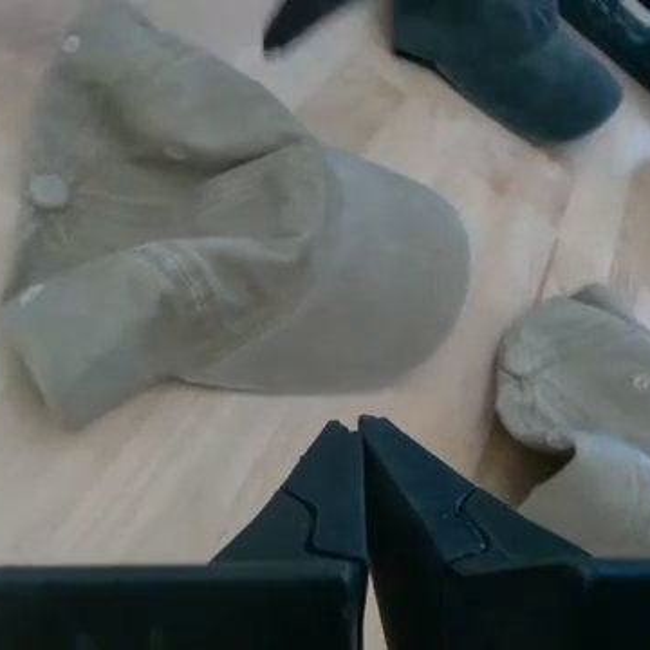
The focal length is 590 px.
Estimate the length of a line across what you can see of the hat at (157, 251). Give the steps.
True size ≈ 18.5 cm
Opposite edges: (27, 173), (382, 385)
Size in the image = sqrt((382 - 27)^2 + (385 - 173)^2) = 413 px
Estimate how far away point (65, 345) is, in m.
0.193
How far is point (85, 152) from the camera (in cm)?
27.0
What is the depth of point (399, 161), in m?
0.363
